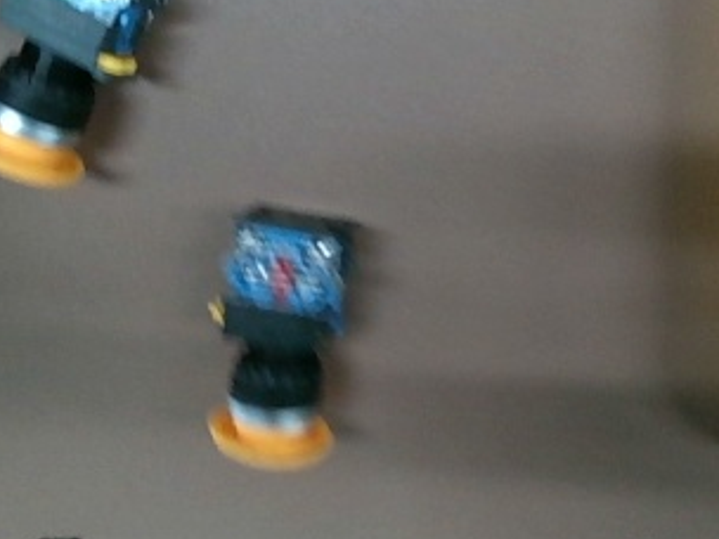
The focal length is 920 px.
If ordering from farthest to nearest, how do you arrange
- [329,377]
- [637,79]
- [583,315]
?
[329,377] → [583,315] → [637,79]

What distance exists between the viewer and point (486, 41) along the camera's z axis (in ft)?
0.90

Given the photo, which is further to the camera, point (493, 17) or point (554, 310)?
point (554, 310)

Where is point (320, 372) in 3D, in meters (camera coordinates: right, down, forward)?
(-0.012, 0.033, 0.299)

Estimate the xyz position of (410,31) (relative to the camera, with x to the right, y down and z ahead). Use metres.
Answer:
(0.016, -0.073, 0.277)

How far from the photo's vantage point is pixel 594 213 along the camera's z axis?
0.28 meters

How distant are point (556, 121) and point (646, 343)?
7.9cm

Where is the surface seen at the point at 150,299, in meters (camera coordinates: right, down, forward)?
(-0.071, 0.010, 0.319)

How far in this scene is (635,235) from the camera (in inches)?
11.14

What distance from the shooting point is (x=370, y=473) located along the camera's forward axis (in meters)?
0.32

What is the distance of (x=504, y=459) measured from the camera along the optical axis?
31.4 cm

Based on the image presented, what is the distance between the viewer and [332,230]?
0.29m

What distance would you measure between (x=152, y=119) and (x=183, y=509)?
0.465ft

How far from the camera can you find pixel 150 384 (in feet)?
1.08

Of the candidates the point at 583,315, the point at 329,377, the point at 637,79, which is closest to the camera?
the point at 637,79

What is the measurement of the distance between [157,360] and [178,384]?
11 millimetres

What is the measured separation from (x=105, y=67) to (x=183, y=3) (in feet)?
0.12

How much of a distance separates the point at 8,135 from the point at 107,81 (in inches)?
1.51

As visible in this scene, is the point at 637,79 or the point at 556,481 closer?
the point at 637,79

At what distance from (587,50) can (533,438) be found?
0.13m

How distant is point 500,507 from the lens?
1.047 ft

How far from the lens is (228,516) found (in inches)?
13.33

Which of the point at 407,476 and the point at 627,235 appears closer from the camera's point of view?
the point at 627,235
